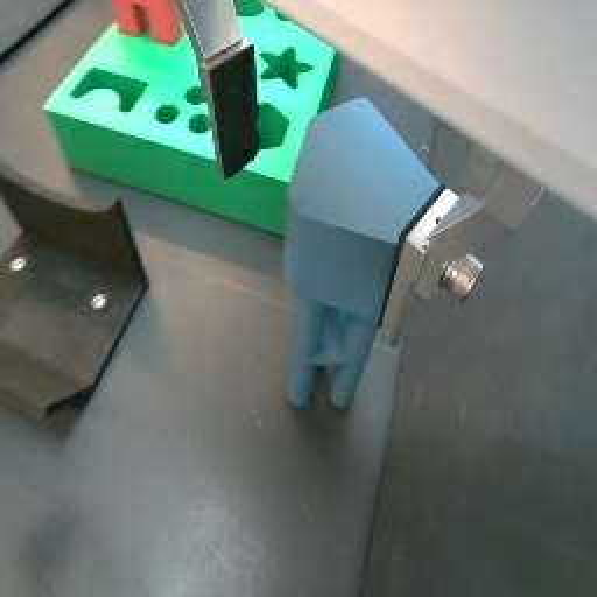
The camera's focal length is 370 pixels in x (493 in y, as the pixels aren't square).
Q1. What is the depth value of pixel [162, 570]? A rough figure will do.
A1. 22 cm

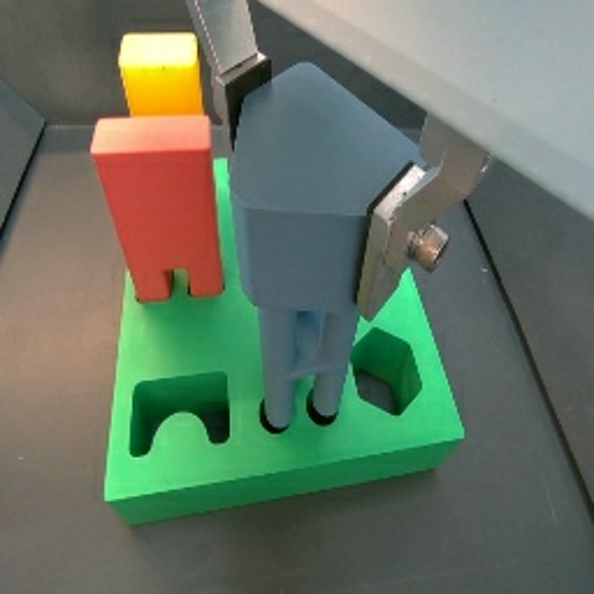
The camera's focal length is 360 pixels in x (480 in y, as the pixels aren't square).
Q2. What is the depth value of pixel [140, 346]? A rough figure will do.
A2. 25 cm

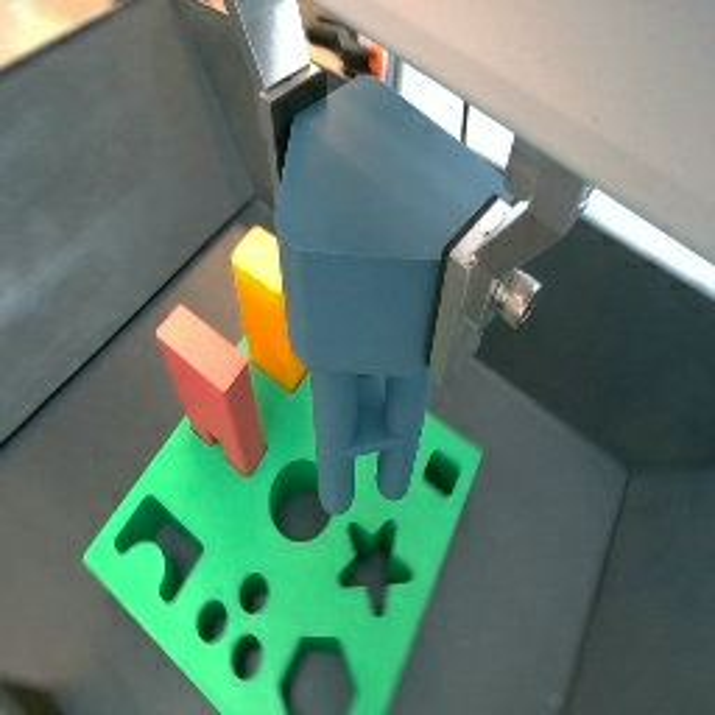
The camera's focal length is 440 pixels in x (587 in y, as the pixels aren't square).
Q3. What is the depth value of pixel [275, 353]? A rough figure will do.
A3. 36 cm

